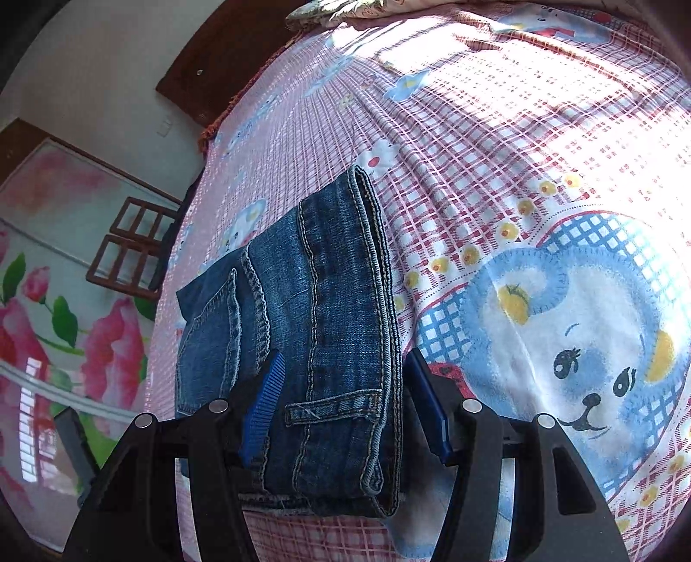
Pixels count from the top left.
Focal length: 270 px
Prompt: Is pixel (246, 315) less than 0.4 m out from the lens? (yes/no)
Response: yes

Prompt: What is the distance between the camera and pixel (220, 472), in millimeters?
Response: 50 mm

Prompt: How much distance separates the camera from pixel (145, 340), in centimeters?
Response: 125.0 cm

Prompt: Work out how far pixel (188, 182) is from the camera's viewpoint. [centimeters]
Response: 178.7 cm

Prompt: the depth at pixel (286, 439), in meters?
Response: 0.113 m

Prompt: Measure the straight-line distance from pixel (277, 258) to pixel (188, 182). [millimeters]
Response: 2223 mm

